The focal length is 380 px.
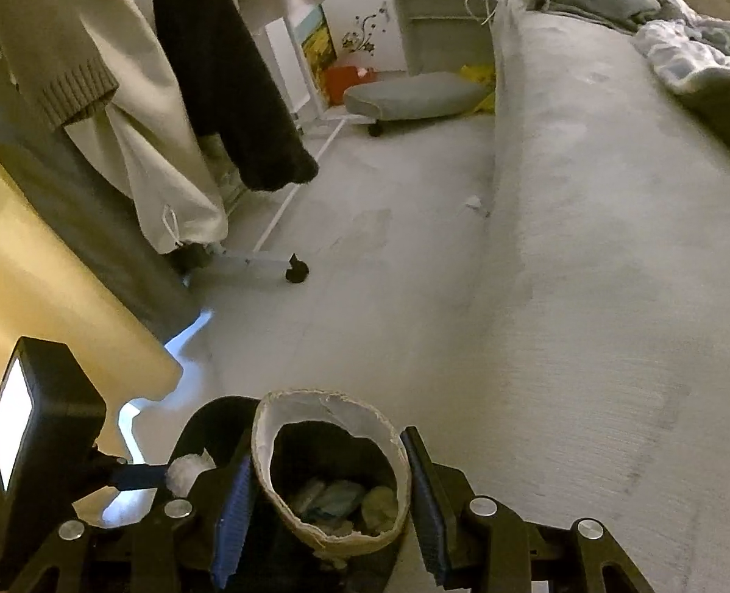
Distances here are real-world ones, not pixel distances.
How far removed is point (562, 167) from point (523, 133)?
0.378ft

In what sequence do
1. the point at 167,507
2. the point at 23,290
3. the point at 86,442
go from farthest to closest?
the point at 23,290, the point at 86,442, the point at 167,507

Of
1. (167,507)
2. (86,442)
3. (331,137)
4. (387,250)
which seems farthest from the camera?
(331,137)

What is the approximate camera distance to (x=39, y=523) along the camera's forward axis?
81 mm

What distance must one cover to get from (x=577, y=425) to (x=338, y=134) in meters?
1.242

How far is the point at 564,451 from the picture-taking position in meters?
0.121

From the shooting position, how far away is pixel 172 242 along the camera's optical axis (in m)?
0.498

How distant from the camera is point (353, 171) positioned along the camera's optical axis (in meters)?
1.039

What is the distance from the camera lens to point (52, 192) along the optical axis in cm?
40.4

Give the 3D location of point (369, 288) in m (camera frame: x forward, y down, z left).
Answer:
(0.752, -0.016, -0.009)

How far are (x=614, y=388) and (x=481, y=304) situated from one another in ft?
0.439

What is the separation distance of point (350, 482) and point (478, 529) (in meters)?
0.476

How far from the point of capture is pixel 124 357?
552 mm

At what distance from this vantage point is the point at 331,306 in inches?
29.25

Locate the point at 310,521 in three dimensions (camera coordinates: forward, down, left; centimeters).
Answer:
(46.1, 32.0, 7.3)

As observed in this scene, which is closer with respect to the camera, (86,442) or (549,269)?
(86,442)

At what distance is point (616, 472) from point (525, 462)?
0.128 ft

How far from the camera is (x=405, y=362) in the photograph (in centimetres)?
63.5

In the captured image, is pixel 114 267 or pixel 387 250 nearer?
pixel 114 267

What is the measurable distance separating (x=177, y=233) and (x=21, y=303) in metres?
0.264

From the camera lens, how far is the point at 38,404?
8.5 centimetres

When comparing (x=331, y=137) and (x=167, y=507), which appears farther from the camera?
(x=331, y=137)

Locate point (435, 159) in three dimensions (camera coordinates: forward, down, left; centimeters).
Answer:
(100.9, -39.3, -20.6)
